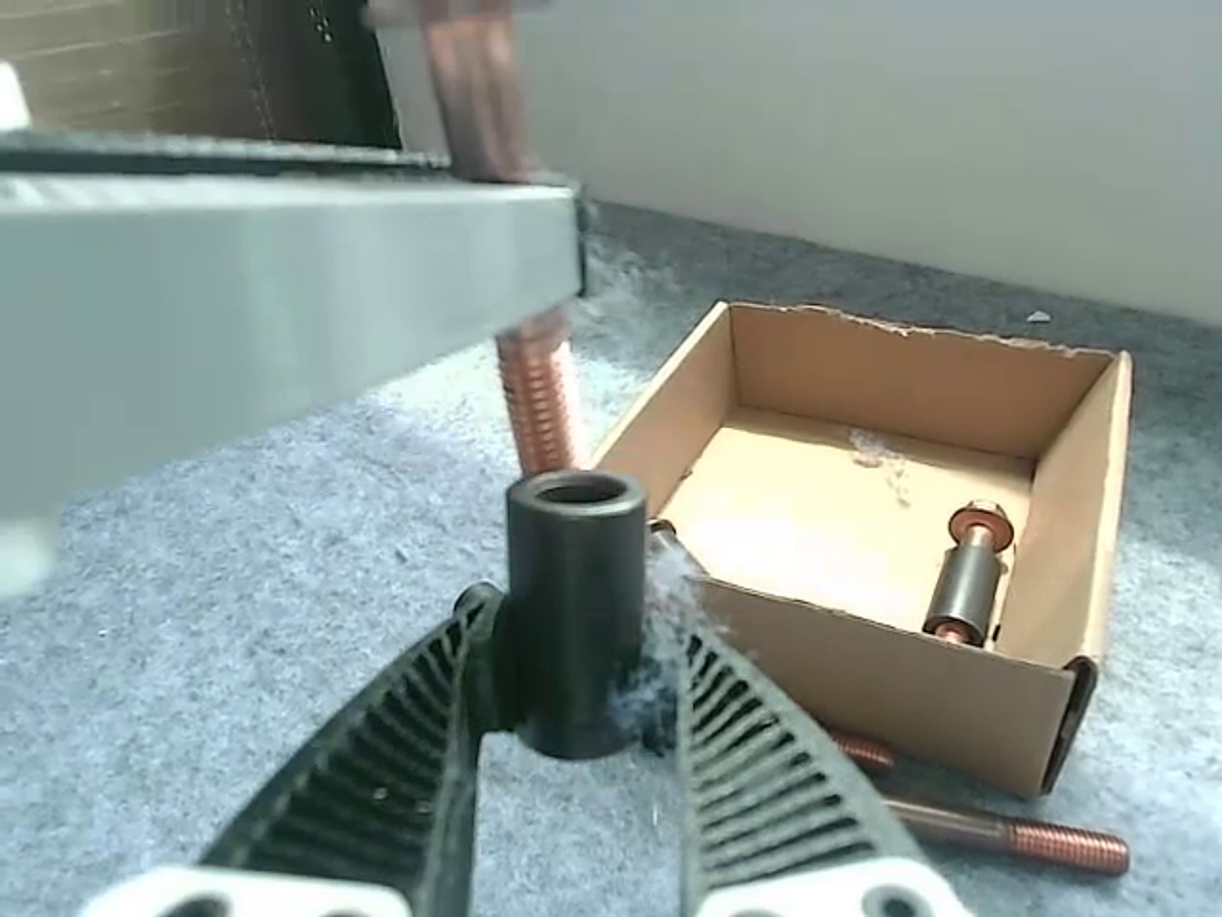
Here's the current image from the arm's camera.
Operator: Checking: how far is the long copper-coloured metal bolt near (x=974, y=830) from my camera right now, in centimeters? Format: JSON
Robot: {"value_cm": 21.3}
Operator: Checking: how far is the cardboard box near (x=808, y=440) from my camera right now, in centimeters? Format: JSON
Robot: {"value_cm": 35.8}
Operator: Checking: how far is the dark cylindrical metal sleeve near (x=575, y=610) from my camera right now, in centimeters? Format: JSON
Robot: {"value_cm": 10.6}
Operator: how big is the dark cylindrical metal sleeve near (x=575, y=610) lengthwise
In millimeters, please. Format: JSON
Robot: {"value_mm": 37}
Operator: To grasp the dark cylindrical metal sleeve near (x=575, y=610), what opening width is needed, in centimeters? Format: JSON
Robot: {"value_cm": 1.8}
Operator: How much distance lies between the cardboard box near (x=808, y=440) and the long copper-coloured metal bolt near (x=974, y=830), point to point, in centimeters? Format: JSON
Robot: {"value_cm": 17.6}
